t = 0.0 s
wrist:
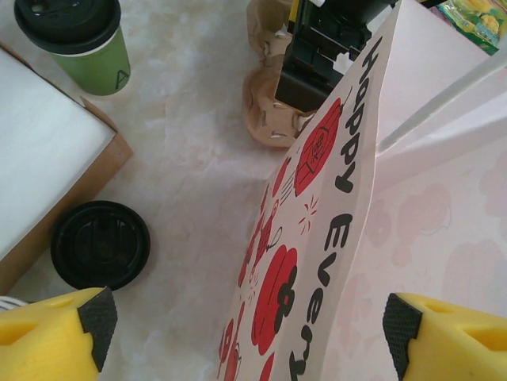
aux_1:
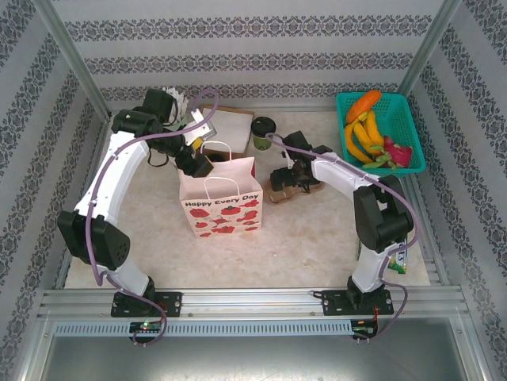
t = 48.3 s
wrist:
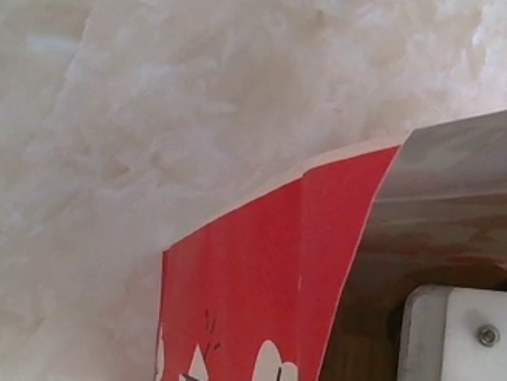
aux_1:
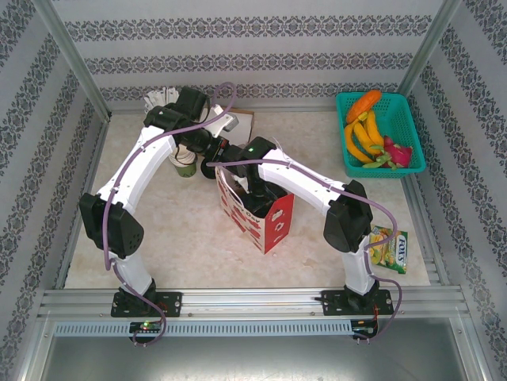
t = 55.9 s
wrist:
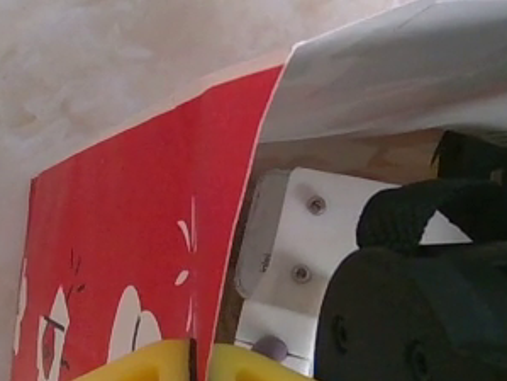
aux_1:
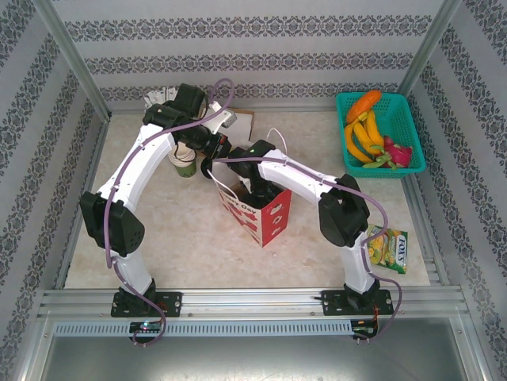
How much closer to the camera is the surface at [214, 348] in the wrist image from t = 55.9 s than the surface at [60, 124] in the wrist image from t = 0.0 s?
232 mm
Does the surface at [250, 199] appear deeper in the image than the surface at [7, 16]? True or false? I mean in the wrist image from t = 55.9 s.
false
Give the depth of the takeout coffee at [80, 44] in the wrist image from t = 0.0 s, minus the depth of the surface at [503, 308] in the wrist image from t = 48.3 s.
134 mm
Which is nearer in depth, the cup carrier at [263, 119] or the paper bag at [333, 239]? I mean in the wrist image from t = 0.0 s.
the paper bag
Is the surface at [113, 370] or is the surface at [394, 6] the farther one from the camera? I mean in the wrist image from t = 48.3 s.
the surface at [394, 6]
